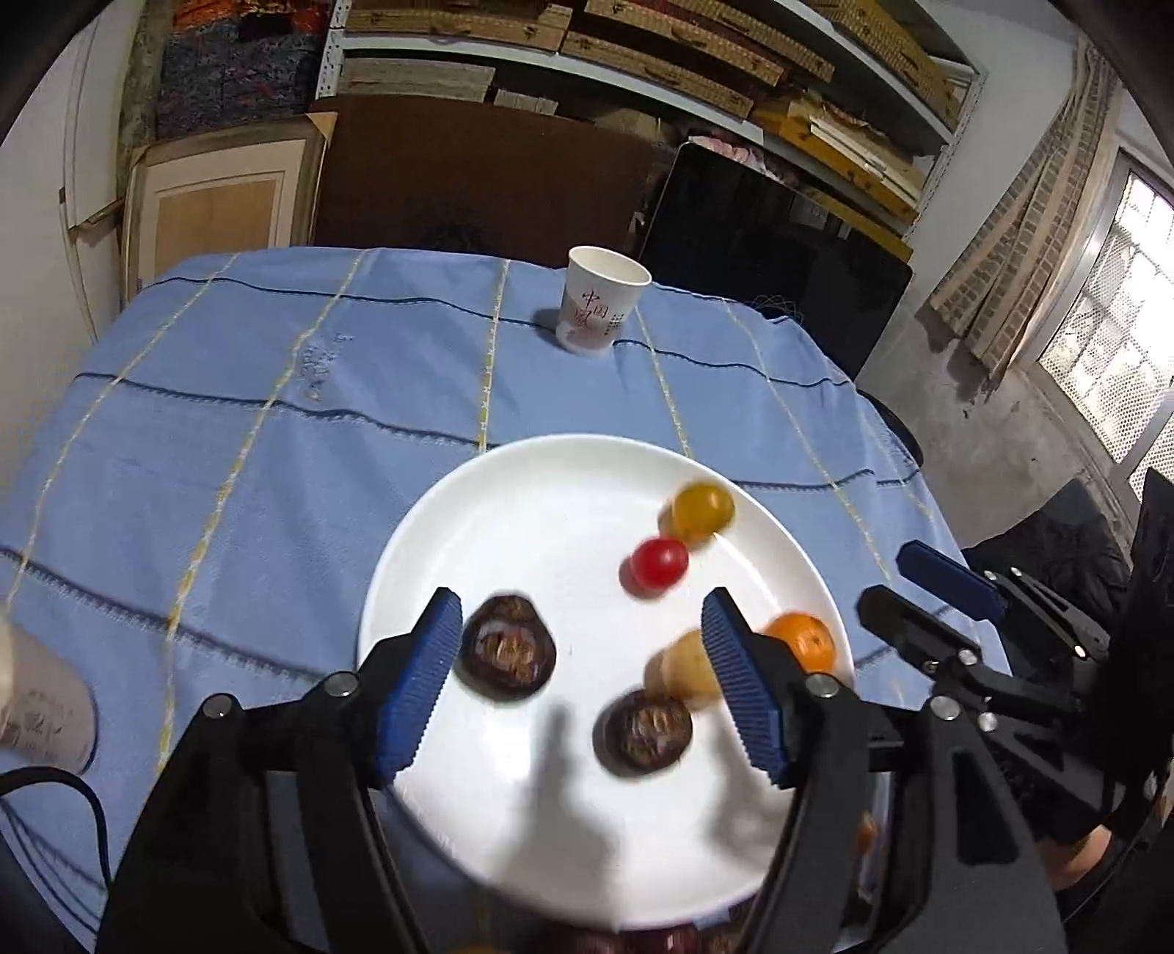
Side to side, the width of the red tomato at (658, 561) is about 3.1 centimetres.
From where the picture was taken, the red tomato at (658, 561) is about 23.1 centimetres away.
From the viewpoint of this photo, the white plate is 24.4 centimetres away.
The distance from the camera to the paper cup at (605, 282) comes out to 32.9 centimetres.
